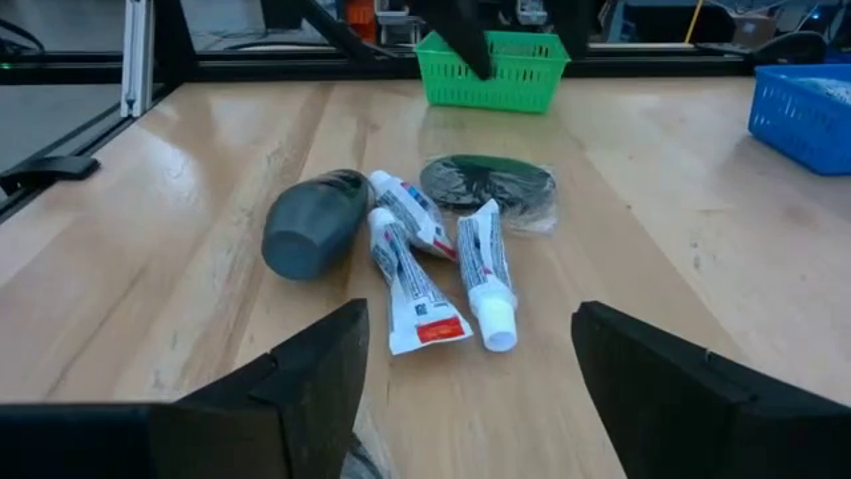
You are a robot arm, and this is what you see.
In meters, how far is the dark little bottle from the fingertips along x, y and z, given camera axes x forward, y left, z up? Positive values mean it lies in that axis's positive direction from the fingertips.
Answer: (0.110, 0.066, 0.034)
